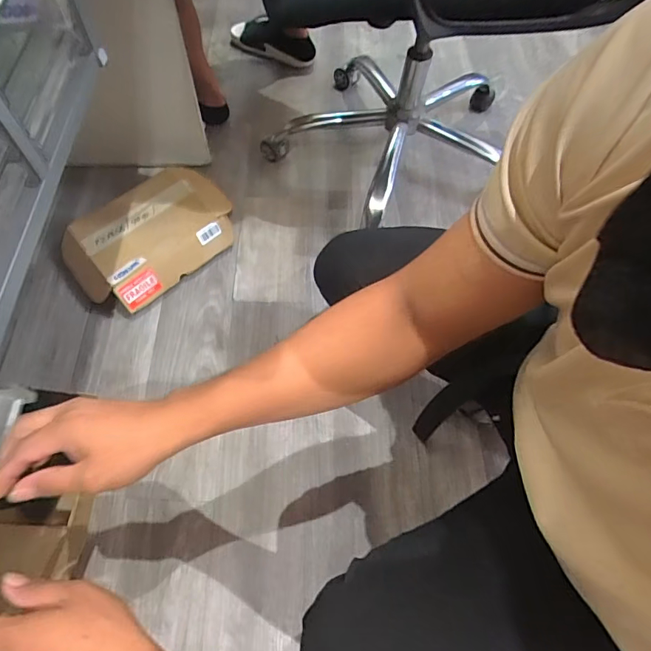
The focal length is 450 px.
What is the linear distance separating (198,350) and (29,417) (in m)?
0.500

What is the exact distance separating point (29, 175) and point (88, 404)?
327mm

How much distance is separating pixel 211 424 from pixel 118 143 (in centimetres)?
83.2

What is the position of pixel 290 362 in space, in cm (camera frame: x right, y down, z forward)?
(-3.3, 3.2, 41.0)

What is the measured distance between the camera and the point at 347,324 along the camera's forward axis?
0.417 m

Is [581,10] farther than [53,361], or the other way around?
[53,361]

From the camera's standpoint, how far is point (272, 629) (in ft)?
2.364

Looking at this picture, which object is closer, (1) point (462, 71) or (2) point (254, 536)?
(2) point (254, 536)

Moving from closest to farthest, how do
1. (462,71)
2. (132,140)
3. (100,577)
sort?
(100,577) < (132,140) < (462,71)

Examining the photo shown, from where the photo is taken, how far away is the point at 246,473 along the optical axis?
2.610 ft

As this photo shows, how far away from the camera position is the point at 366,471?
0.821m

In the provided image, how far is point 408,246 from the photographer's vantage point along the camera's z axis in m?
0.647

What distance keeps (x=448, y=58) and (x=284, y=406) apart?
111.2cm

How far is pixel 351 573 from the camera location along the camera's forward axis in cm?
43.4

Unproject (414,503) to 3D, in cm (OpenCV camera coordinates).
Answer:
(14.2, 29.1, 80.5)

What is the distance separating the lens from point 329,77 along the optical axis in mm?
1264

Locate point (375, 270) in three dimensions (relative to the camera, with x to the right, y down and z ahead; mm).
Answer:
(70, -82, 658)

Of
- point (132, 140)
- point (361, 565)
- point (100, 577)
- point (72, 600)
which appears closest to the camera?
point (72, 600)

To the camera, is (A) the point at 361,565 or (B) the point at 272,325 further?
(B) the point at 272,325

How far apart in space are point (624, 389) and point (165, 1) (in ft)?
2.486

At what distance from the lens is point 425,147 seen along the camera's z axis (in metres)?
1.116

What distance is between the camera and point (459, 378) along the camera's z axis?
606mm

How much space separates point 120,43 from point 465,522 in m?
0.863
